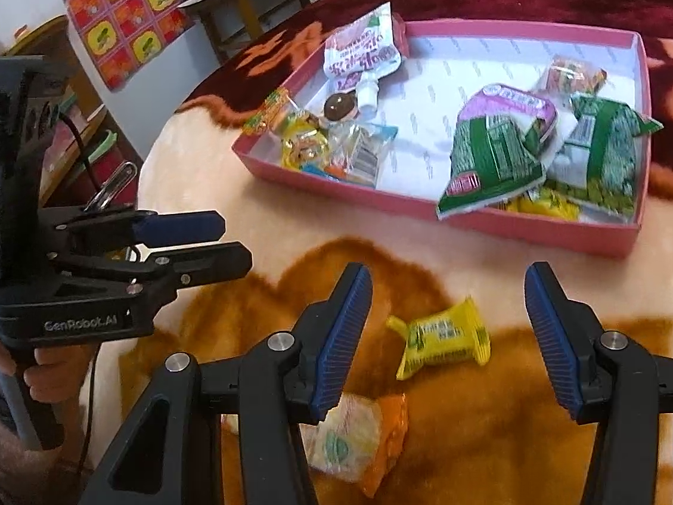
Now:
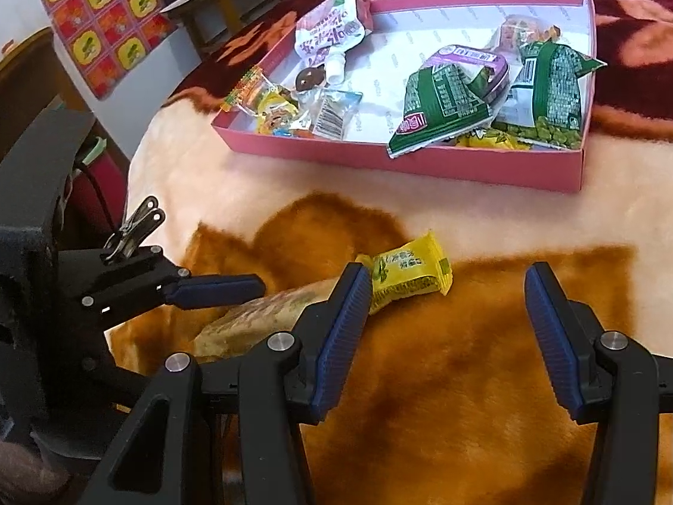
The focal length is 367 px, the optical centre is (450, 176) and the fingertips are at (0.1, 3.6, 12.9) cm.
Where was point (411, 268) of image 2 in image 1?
[449, 339]
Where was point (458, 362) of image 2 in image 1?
[498, 429]
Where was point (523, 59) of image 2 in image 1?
[576, 113]
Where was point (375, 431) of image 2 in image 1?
[410, 490]
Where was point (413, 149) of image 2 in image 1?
[464, 211]
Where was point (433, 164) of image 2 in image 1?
[480, 223]
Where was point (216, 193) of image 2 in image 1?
[236, 223]
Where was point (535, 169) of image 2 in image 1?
[588, 237]
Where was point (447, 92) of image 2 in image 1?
[504, 152]
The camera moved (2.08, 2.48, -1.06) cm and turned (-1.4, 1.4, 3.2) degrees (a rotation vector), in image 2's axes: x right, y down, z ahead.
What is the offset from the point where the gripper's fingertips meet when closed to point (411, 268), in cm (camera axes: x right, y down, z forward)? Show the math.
Match in image 1: (449, 339)
Lens distortion: too large to triangulate
Depth ≈ 16.0 cm
Right of the camera = (x - centre x) · depth / focal length = (411 - 450) · 16.0 / 367 = -1.7 cm
Down from the camera = (y - centre y) · depth / focal length = (268 - 176) · 16.0 / 367 = 4.0 cm
Offset = (right, down, depth) - fingertips = (-1.7, 4.0, 16.0) - (0.1, 3.6, 12.9) = (-1.8, 0.4, 3.1) cm
Between the fingers? no
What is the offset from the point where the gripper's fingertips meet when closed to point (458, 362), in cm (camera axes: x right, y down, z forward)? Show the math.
Match in image 1: (498, 429)
Lens distortion: too large to triangulate
Depth ≈ 14.4 cm
Right of the camera ≈ 0.3 cm
Down from the camera ≈ 8.0 cm
Offset = (right, down, depth) - fingertips = (0.3, 8.0, 14.4) - (0.1, 3.6, 12.9) = (0.2, 4.4, 1.5) cm
Between the fingers? no
